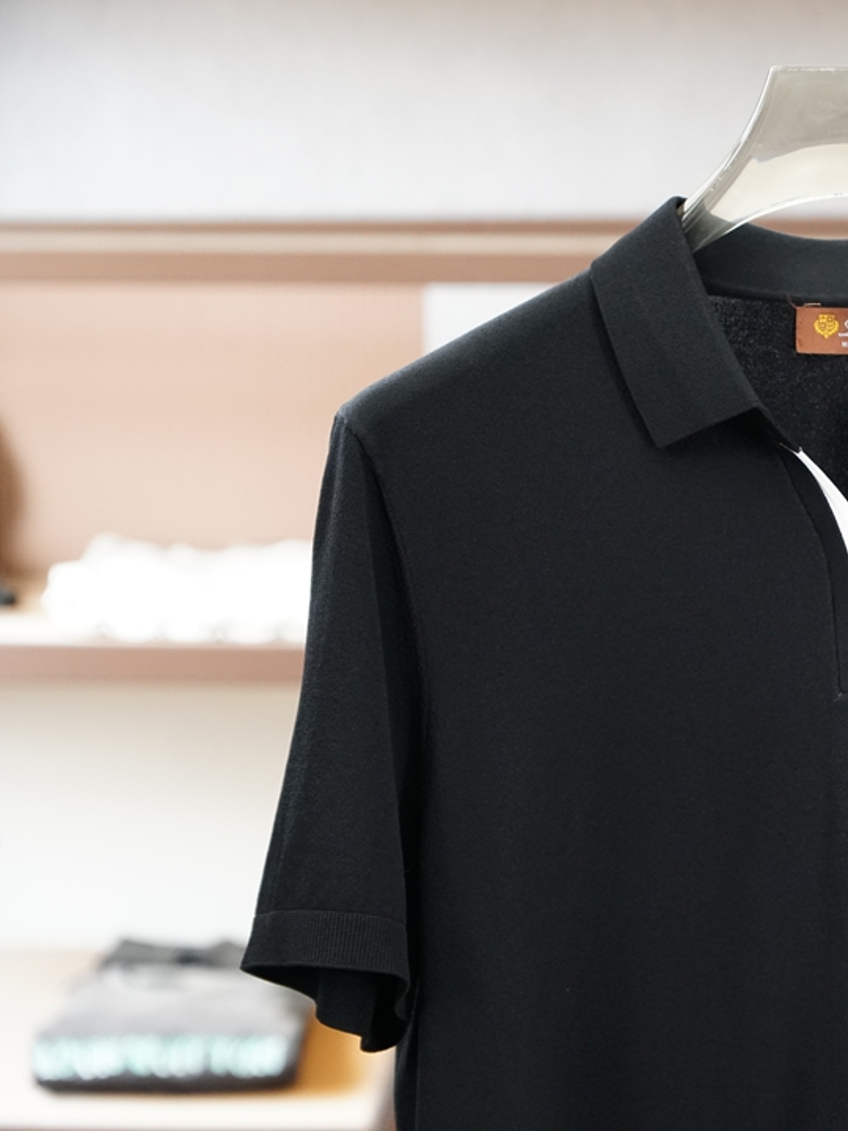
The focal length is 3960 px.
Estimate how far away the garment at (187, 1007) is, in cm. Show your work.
Opposite edges: (40, 1031), (305, 1031)
True span: about 27.3 cm
Apparent span = 305 - 40 = 265 px
Distance from the camera = focal length * true span / apparent span = 3960 * 27.3 / 265 = 408.0 cm
